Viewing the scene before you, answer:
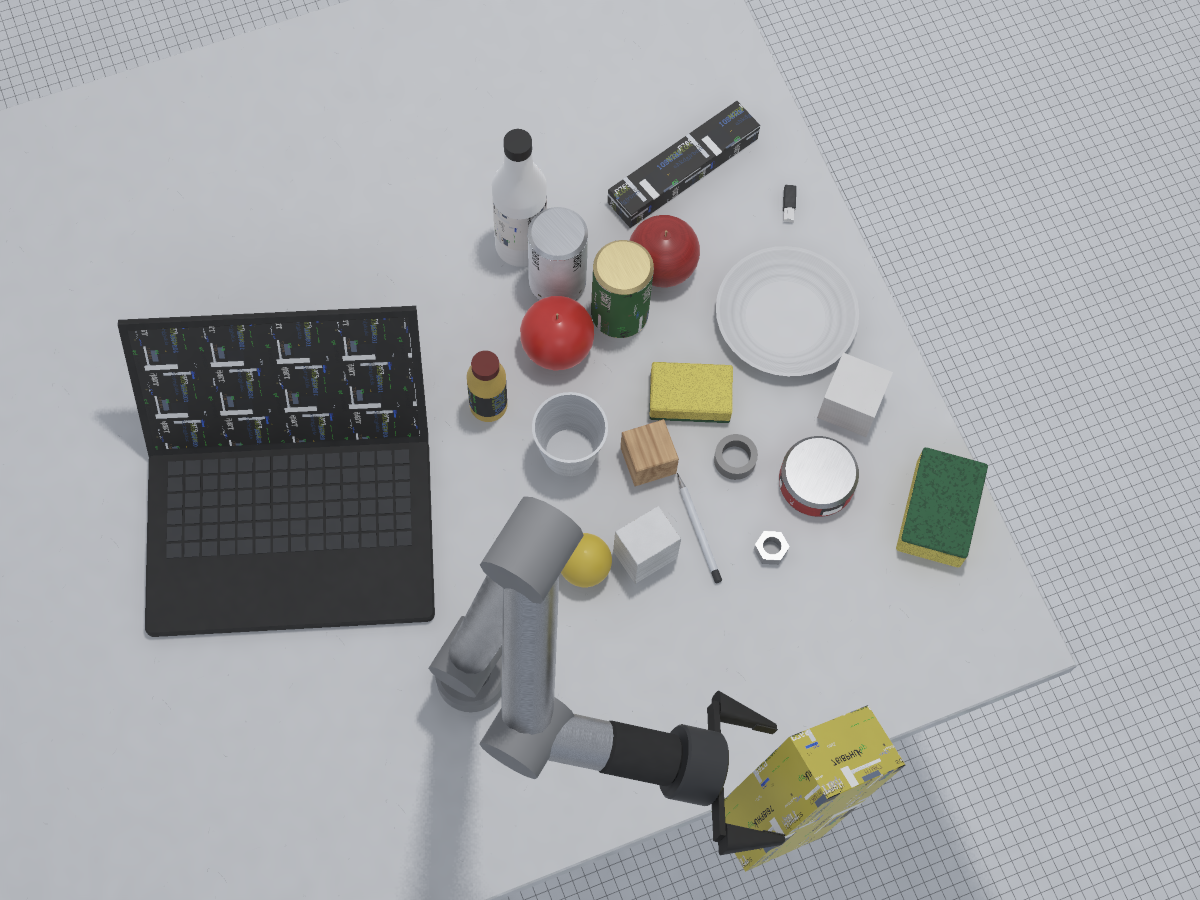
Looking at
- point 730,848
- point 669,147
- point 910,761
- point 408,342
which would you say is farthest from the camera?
point 910,761

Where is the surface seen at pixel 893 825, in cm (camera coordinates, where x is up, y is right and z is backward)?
(-53.5, 41.8, -266.9)

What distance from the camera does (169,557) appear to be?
2013 mm

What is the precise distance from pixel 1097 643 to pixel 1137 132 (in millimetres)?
883

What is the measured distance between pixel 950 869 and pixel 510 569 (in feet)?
4.756

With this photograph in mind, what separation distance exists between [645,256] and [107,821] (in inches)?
32.24

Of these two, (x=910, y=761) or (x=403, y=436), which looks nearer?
(x=403, y=436)

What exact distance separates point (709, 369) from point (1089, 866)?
3.457ft

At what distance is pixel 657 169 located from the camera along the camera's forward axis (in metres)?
2.176

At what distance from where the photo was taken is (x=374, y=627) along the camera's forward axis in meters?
2.004

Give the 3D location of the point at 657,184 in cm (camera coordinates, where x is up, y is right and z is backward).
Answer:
(30.7, 6.7, -216.8)

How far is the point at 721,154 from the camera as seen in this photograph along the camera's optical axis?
219.2 cm

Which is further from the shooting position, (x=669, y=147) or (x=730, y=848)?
(x=669, y=147)

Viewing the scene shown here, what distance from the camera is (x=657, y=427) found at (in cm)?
204.2

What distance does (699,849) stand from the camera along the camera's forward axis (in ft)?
8.694

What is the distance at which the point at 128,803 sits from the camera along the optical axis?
6.332 ft

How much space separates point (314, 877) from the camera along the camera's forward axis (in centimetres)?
190.8
